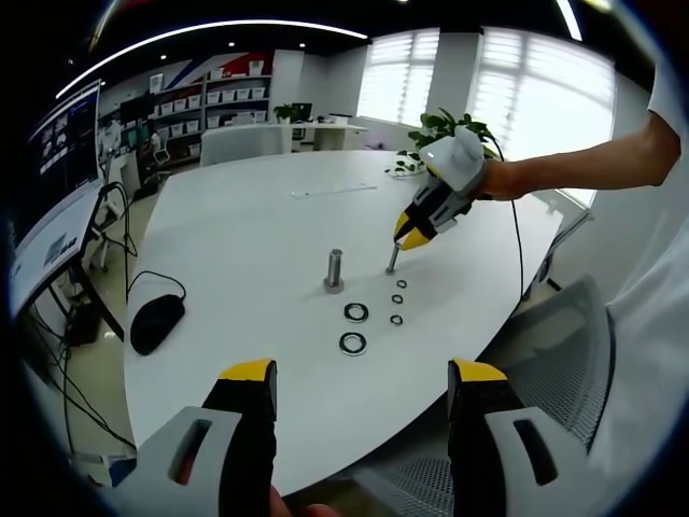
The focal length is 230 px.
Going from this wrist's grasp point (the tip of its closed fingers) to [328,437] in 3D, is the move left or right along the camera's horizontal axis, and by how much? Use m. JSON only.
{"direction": "left", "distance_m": 0.032}

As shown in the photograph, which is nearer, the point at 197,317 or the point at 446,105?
the point at 197,317

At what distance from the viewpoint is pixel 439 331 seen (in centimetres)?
31.6

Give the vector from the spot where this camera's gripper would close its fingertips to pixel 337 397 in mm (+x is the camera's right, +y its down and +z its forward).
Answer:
(-25, 92, 108)

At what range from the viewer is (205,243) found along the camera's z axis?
1.325 ft

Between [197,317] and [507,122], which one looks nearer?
[197,317]

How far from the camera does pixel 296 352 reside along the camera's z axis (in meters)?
0.262

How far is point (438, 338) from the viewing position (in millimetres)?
304

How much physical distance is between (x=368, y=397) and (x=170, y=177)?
1172 millimetres

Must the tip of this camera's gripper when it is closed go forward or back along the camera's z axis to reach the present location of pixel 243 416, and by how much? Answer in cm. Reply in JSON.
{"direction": "back", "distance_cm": 5.8}

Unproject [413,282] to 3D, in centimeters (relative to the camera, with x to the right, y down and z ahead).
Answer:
(10.2, 3.4, 39.5)

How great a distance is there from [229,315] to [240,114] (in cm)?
464.1

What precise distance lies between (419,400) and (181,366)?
30.0 centimetres

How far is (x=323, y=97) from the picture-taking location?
400.7 centimetres

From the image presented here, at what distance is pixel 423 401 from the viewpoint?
0.228 metres

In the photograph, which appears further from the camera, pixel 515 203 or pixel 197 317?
pixel 515 203

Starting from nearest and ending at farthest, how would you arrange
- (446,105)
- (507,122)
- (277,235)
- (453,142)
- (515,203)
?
(453,142) → (277,235) → (515,203) → (507,122) → (446,105)

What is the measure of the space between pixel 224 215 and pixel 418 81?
3.668m

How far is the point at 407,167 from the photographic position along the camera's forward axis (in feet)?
3.167

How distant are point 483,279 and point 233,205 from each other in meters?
0.655

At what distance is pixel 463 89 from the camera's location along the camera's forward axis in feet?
6.927

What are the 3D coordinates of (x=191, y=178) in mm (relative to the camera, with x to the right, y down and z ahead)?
(-701, -362, 731)

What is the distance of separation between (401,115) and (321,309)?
3.827 metres

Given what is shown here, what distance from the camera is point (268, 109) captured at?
3516 mm

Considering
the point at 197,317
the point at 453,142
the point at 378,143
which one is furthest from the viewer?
the point at 378,143

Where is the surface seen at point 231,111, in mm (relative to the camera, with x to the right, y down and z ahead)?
(-2366, -2896, 3146)

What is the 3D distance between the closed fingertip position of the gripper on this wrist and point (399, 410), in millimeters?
156
